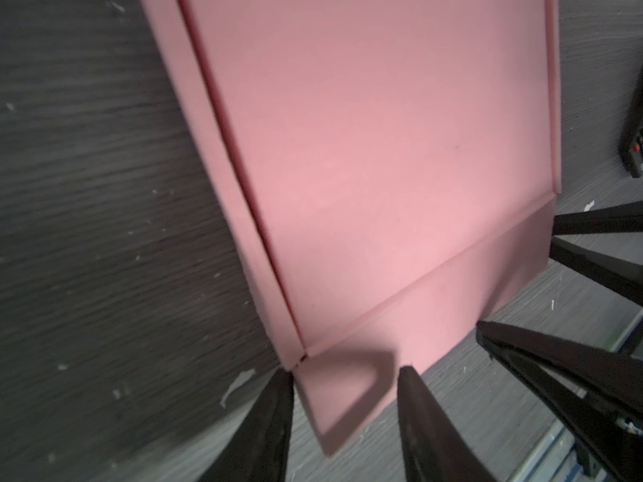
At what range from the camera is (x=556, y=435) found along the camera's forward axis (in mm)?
228

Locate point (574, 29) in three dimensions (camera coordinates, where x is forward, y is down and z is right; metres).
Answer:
(0.196, -0.161, 0.206)

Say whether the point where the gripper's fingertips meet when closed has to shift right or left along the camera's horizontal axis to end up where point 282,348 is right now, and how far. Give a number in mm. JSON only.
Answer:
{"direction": "left", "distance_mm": 18}

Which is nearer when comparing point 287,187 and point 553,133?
point 287,187

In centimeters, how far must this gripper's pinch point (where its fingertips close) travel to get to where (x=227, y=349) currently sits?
4.6

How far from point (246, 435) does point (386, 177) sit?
0.074 meters

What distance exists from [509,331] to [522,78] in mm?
100

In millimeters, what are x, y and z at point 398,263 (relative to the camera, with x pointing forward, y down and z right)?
(90, 7, 26)

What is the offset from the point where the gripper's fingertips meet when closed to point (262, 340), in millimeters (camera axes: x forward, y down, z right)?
(19, -9, -31)

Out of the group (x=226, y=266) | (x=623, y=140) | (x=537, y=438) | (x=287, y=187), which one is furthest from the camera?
(x=623, y=140)

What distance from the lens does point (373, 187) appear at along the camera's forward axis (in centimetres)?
8.1

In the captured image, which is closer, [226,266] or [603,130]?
[226,266]

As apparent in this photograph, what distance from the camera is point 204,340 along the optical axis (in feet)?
0.347

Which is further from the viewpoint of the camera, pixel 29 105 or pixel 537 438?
pixel 537 438

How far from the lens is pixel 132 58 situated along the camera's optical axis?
8.9 cm

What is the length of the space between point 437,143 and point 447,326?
0.226 feet

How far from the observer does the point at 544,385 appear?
109mm

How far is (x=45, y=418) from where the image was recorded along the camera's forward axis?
3.55 inches

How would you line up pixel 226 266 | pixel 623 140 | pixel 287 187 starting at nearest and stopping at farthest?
1. pixel 287 187
2. pixel 226 266
3. pixel 623 140

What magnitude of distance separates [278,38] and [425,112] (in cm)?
5.0

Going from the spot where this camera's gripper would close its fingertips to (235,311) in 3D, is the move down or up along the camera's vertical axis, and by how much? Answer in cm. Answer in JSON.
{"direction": "up", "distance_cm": 2.2}

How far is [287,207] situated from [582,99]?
0.290 metres

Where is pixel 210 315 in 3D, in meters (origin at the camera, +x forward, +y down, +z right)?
(0.106, 0.026, -0.041)

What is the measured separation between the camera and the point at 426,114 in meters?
0.085

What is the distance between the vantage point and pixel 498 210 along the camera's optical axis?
0.360ft

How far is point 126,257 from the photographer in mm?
94

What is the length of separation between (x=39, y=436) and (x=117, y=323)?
1.35 inches
